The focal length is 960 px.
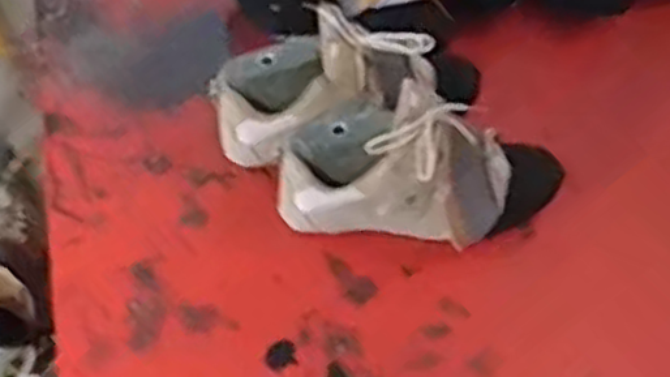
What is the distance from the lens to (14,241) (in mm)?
1142

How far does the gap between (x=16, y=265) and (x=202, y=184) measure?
32.2 centimetres

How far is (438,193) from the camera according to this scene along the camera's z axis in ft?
2.869

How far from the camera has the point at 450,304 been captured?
0.883 meters

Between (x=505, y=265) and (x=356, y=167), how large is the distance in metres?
0.180

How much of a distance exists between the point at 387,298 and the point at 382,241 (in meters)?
0.065

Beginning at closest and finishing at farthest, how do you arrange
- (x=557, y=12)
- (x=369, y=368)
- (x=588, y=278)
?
(x=369, y=368) → (x=588, y=278) → (x=557, y=12)

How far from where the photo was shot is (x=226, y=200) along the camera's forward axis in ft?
3.084

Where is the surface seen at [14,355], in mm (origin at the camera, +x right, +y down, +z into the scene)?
(-387, 201, 1132)

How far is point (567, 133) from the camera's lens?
101.8cm

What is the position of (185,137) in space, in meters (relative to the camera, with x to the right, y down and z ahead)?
(-0.152, -0.051, 0.976)

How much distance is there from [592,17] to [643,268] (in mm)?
295

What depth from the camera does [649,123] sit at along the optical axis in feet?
3.361

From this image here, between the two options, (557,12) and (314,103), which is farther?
(557,12)

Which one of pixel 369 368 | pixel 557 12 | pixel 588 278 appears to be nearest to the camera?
pixel 369 368

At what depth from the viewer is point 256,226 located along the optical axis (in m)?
0.924

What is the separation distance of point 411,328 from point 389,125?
7.25 inches

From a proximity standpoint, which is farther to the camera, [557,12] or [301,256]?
[557,12]

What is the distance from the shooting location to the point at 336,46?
0.894 meters

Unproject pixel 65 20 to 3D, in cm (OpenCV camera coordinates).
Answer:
(-30.5, -19.0, 108.8)

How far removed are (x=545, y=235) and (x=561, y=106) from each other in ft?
0.511

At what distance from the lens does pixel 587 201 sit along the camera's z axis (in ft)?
3.218
